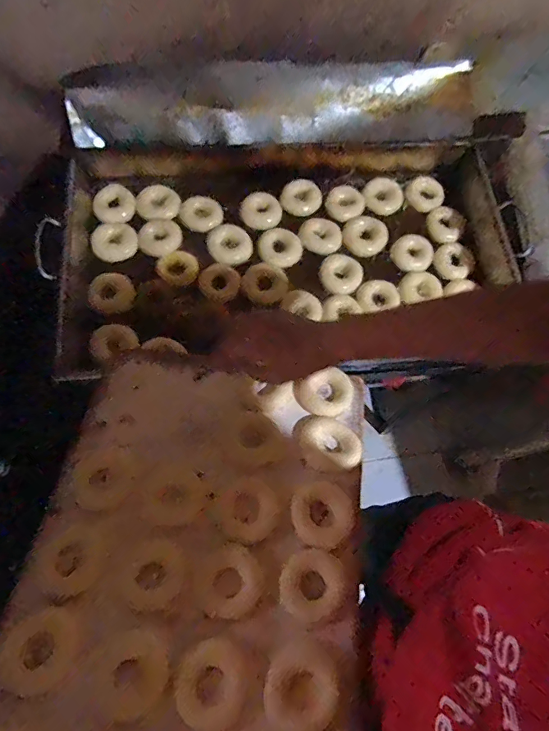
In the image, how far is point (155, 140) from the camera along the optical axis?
0.918 m

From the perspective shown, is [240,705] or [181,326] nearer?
[240,705]

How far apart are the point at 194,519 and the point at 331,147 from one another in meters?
0.819

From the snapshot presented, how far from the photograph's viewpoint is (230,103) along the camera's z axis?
881 mm

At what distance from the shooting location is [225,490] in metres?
0.586

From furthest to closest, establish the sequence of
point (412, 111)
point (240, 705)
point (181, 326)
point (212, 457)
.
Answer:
point (412, 111) > point (181, 326) > point (212, 457) > point (240, 705)

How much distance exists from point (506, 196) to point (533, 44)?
287mm

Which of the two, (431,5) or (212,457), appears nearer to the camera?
(212,457)

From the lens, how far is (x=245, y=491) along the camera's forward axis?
1.910 feet

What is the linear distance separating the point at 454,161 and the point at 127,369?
0.829 meters

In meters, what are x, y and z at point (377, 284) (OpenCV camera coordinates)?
(0.209, -0.165, 0.862)

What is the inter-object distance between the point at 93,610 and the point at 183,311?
51.6cm

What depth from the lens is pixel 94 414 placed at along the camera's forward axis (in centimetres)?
65.0

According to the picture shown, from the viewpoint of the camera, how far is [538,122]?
96.4 centimetres

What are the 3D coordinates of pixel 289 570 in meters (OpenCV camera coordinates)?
(0.019, 0.256, 0.528)

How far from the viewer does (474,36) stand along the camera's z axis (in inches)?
34.49

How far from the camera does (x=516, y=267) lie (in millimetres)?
827

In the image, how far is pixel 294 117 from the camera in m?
0.912

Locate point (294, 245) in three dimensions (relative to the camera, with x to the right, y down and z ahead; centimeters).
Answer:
(4.2, -25.6, 90.3)

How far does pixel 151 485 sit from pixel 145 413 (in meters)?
0.111

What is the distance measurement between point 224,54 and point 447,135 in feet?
1.622

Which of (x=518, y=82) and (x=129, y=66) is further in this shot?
(x=518, y=82)

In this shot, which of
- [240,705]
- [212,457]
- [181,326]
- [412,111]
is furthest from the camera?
[412,111]
